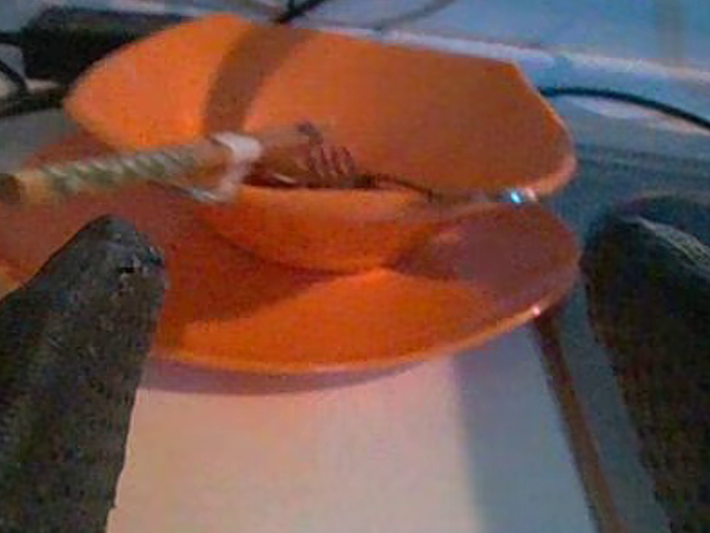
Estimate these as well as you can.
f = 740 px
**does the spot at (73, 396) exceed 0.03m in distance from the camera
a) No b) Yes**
b) Yes

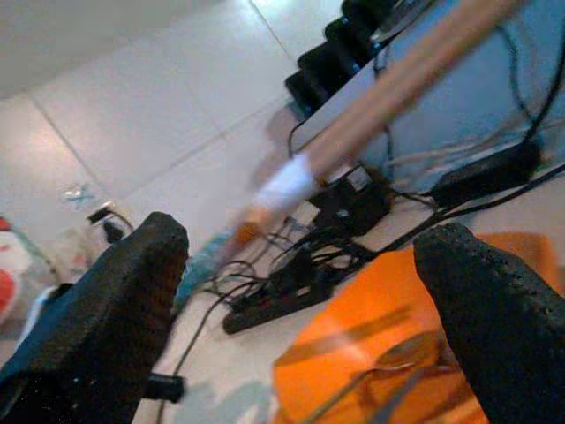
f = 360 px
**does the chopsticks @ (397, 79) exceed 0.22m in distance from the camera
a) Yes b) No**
b) No

